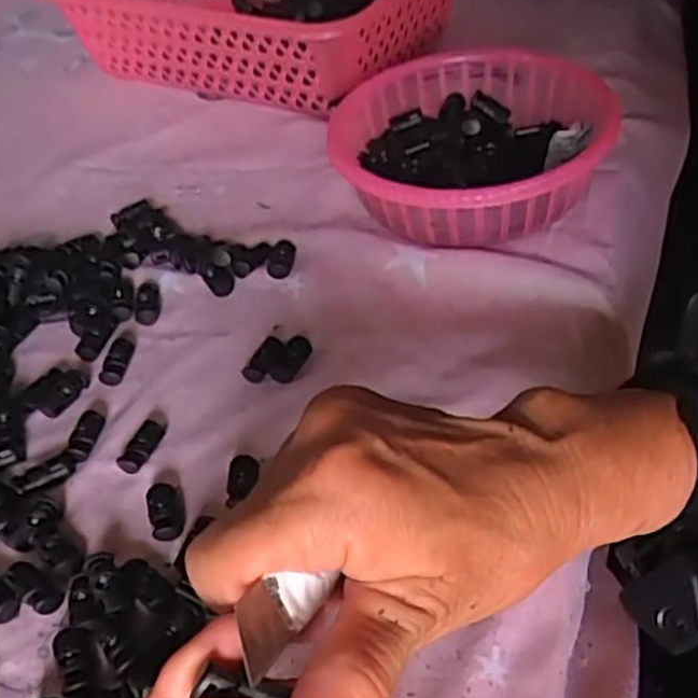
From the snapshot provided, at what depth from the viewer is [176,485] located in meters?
0.365

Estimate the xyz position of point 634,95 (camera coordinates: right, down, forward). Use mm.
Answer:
(204, -173, 566)

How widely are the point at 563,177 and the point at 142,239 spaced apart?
0.259 m

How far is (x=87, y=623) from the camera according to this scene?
30.9cm

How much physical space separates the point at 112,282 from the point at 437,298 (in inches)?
7.65

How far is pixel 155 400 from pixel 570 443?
0.241 metres

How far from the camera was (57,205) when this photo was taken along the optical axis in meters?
0.566

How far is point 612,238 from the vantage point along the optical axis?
45.9 cm

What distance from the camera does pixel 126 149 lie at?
1.975 ft

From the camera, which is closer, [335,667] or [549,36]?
[335,667]

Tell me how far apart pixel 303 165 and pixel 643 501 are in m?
0.374

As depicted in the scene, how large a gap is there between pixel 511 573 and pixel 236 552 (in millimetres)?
79

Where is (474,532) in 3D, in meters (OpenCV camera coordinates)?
(0.035, 0.051, 0.201)

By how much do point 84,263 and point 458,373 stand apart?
0.244m

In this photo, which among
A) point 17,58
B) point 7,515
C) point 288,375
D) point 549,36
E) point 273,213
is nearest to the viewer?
point 7,515

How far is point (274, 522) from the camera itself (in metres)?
0.189

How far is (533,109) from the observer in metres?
0.528

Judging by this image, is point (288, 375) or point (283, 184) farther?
point (283, 184)

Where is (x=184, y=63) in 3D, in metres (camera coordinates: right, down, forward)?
(-0.118, -0.204, 0.629)

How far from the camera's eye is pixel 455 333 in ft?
1.368

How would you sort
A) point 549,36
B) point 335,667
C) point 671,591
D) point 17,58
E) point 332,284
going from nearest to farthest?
point 335,667 → point 671,591 → point 332,284 → point 549,36 → point 17,58

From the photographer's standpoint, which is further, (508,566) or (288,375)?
(288,375)

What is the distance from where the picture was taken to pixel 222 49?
59.3cm
